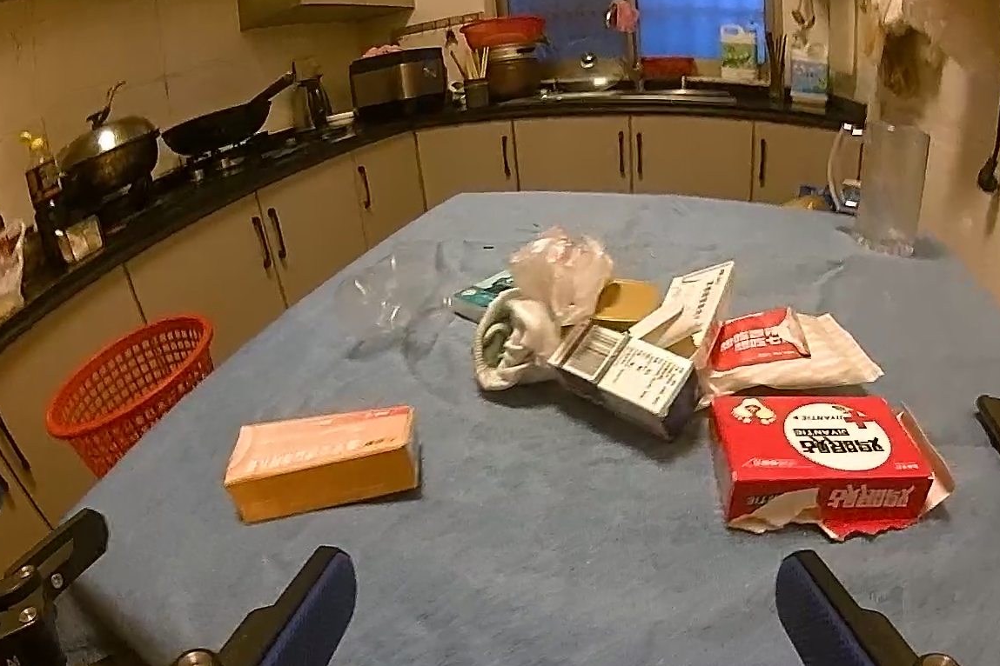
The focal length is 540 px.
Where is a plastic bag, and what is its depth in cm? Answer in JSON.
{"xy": [557, 269], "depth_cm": 29.8}
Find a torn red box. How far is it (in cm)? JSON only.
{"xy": [842, 465], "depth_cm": 22.4}
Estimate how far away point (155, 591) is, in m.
0.202
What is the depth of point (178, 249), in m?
0.832
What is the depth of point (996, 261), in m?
0.602
